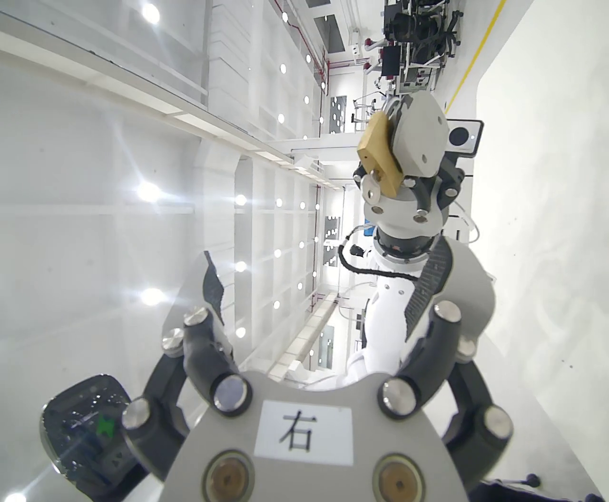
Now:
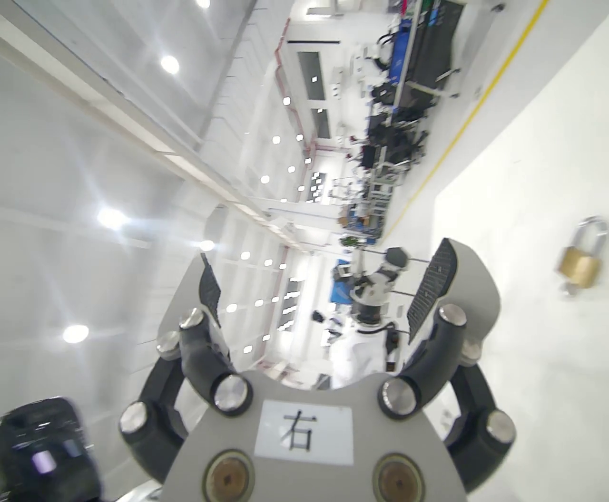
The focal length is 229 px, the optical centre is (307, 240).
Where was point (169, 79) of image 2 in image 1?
[155, 30]
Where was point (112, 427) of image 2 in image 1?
hidden
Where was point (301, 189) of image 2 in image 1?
[322, 121]
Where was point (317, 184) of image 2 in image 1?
[337, 111]
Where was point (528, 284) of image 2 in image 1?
out of view
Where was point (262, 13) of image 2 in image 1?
out of view
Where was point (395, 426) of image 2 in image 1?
on the gripper
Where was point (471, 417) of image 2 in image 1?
on the gripper
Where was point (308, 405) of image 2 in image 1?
on the gripper
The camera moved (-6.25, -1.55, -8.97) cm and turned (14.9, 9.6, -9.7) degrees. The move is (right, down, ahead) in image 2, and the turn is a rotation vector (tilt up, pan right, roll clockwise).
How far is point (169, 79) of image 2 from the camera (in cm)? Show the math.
Match in image 1: (155, 30)
Lens distortion: too large to triangulate
Depth ~ 338.4 cm
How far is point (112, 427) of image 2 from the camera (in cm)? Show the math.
Match in image 1: hidden, so can't triangulate
Depth ~ 331.9 cm
